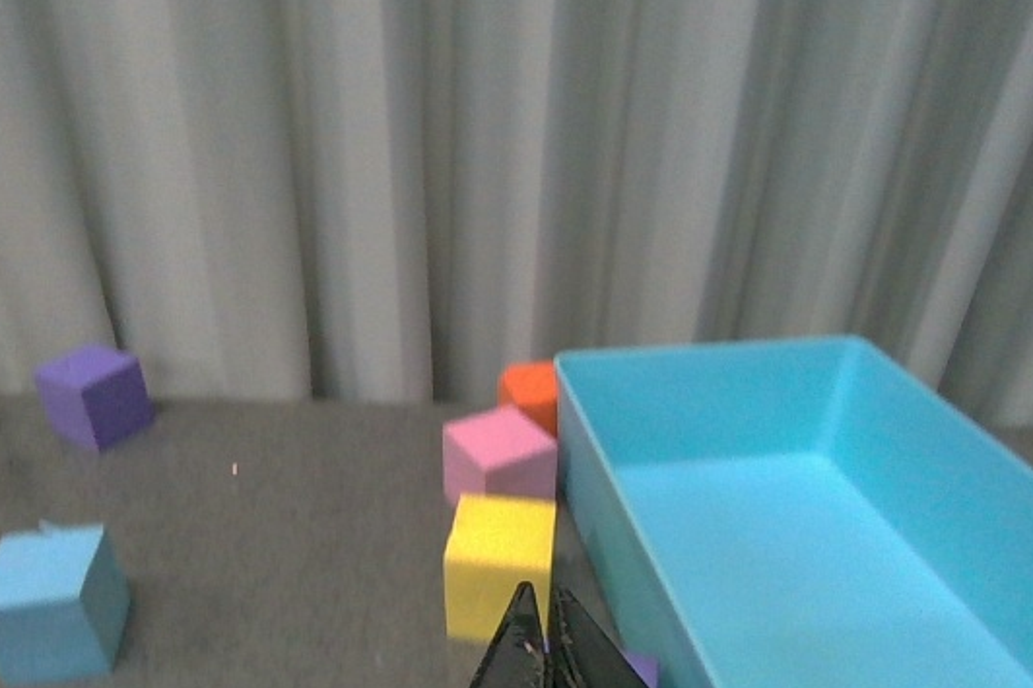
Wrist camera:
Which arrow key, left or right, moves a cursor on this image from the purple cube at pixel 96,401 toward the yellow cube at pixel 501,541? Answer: right
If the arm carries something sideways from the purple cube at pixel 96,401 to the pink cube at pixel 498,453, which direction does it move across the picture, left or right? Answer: right
